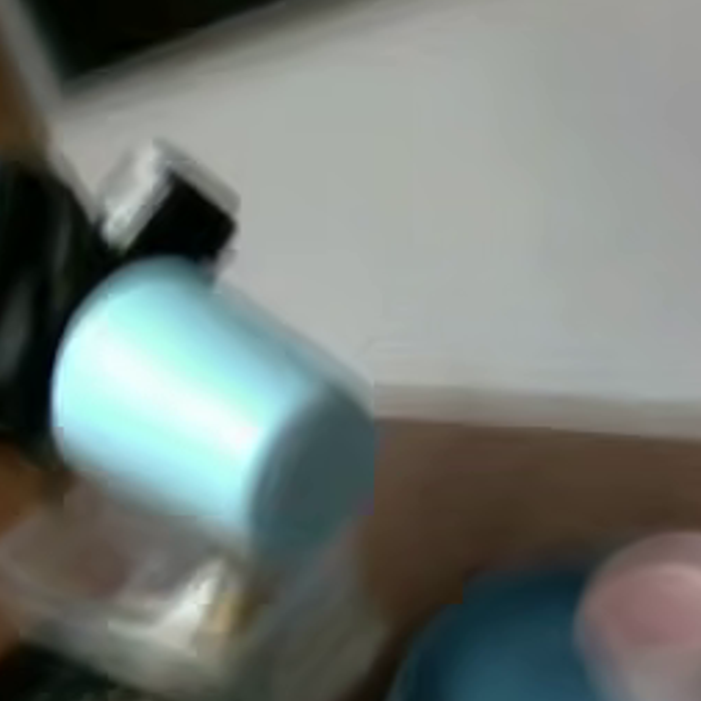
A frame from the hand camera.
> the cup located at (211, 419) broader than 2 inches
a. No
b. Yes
b.
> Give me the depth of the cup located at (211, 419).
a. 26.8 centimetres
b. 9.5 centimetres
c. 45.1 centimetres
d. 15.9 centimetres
a.
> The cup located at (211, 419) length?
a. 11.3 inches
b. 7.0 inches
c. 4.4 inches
c.
